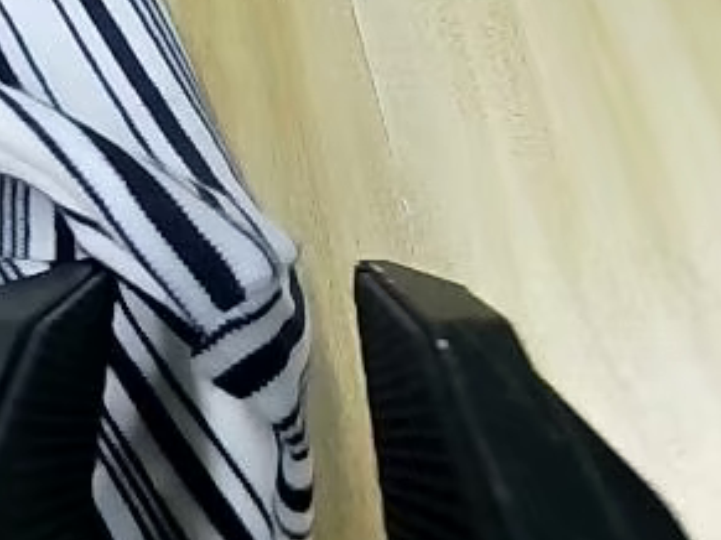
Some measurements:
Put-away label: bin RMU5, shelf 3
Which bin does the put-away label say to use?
The label says to use bin RMU5.
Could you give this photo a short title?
Gripper Over Striped Fabric
What is the Euclidean distance between the spot at pixel (457, 95) and the striped cloth at (179, 261)? Use centimetres.
7.1 cm
Tell me the distance from the viewpoint to the spot at pixel (162, 149). Use centimetres.
12.6 cm
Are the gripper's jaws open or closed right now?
Open
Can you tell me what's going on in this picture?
Two black, ridged gripper fingers reach in from the bottom of the view, spread apart. A crumpled white fabric with dark stripes lies on the left, partly between the fingers. The surface underneath is pale and looks like wood.
